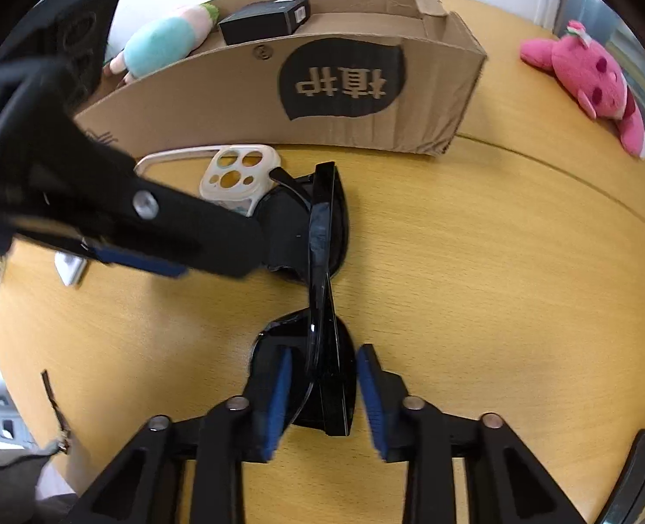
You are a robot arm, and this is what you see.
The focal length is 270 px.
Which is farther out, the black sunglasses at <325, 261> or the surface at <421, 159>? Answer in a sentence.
Between the black sunglasses at <325, 261> and the surface at <421, 159>, the greater distance from the camera belongs to the surface at <421, 159>.

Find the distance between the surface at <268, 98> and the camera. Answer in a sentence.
The surface at <268, 98> lies at roughly 14.0 cm from the camera.

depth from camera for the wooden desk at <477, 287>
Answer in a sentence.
The distance between the lens and the wooden desk at <477, 287> is 12.6 cm.

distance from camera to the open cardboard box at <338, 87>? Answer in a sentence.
The open cardboard box at <338, 87> lies at roughly 12.5 cm from the camera.

